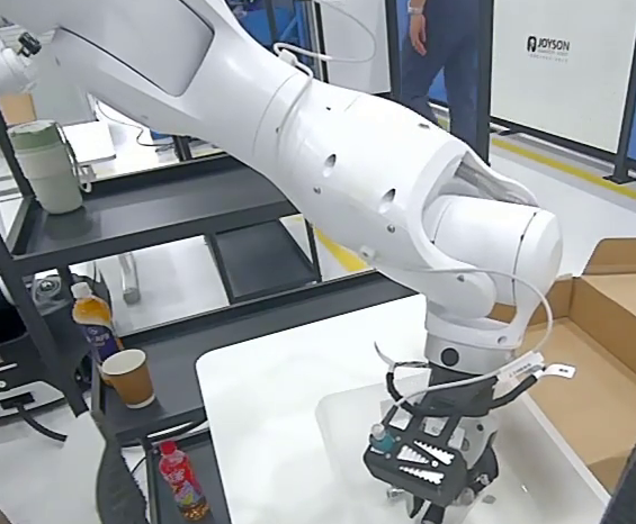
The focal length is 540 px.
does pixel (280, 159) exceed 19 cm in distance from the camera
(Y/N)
Y
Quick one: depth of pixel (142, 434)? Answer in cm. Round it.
About 106 cm from the camera.
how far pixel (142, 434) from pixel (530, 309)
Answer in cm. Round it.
Best guess: 90 cm.
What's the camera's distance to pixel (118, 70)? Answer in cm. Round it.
Around 39 cm.
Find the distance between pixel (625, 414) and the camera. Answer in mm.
Somewhere near 521 mm.
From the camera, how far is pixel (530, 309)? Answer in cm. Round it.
37 cm, roughly.
